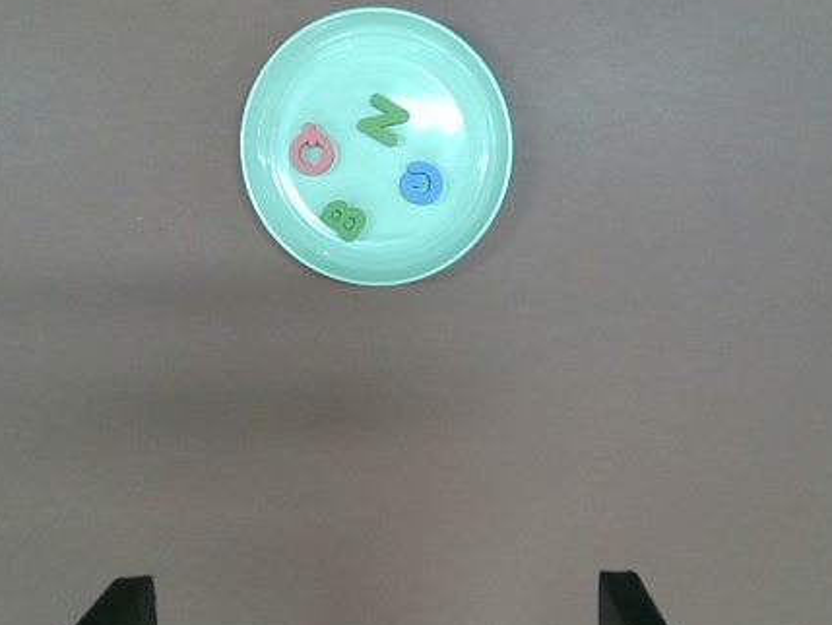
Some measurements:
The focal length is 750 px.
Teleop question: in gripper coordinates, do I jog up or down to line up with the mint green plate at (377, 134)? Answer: Up
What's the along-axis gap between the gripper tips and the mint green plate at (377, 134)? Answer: 42.0 cm
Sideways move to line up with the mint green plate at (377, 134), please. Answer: Left by 2.3 cm
